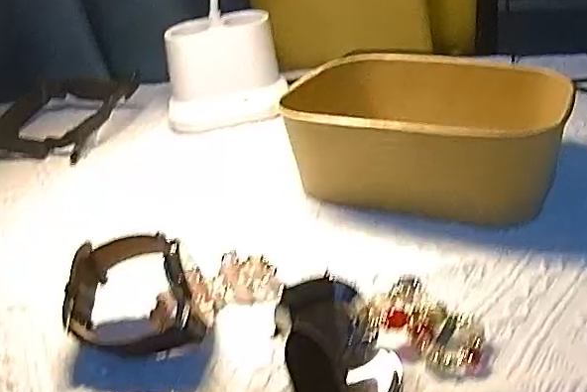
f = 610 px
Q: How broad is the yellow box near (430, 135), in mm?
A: About 146 millimetres.
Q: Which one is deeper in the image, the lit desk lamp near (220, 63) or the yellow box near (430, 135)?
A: The lit desk lamp.
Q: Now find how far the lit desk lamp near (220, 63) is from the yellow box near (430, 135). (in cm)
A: About 26.6 centimetres.
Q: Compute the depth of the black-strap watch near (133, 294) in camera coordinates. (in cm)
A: About 29.4 centimetres.
